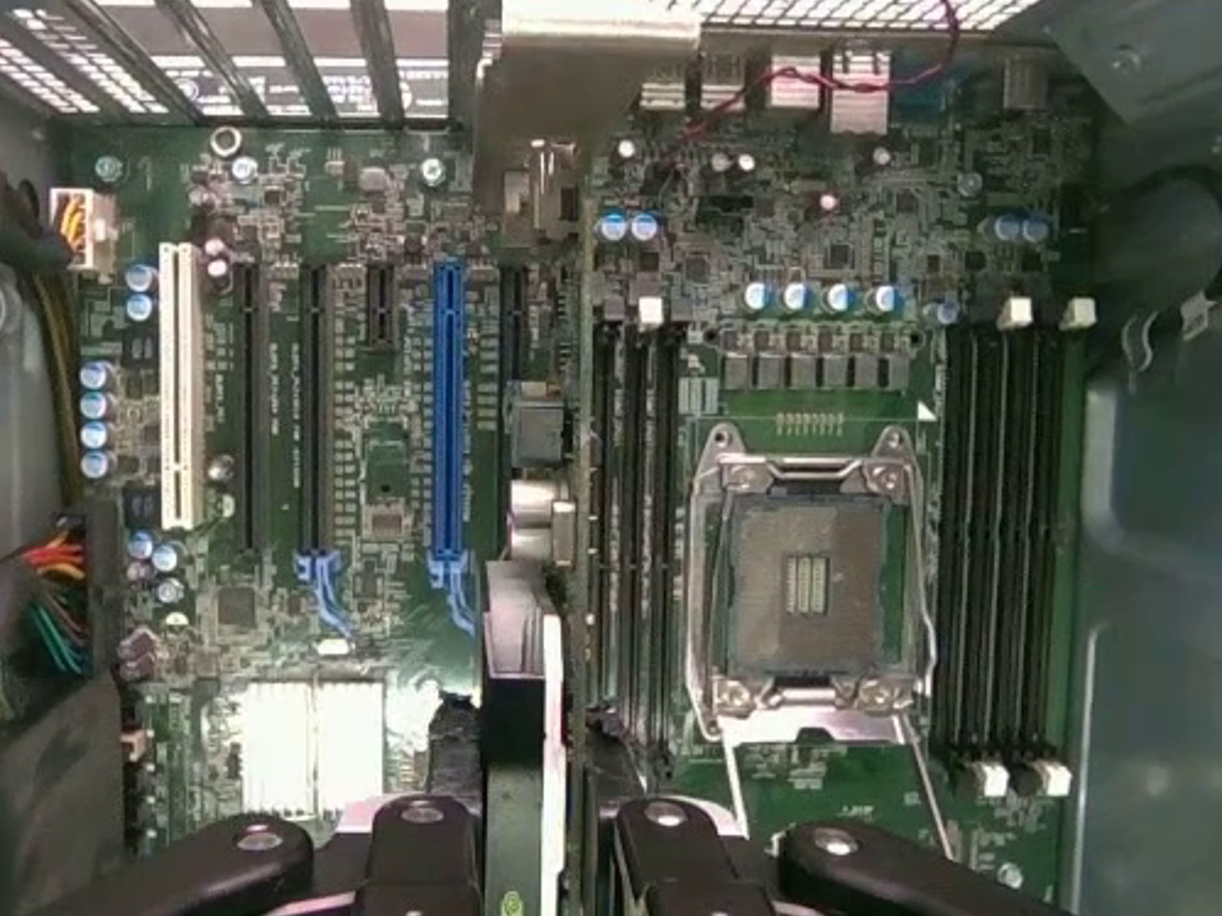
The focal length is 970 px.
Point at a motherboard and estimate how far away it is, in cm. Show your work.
Position in the image: (757, 393)
Edges: (85, 449), (1076, 487)
Size in the image = √((1076 − 85)² + (487 − 449)²) = 992 px
Real size ≈ 31.7 cm
Distance = focal length × real size ÷ size in the image = 970 × 31.7 ÷ 992 = 31.0 cm
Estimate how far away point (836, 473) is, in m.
0.31
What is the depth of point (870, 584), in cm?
31.1
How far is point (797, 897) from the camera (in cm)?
9.7
